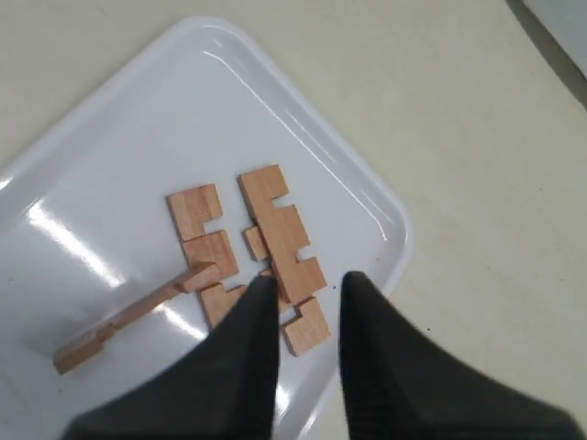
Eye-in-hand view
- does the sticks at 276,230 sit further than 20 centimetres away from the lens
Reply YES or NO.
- YES
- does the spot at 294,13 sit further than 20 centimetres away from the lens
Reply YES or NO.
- YES
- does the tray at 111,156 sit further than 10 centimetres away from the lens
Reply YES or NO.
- YES
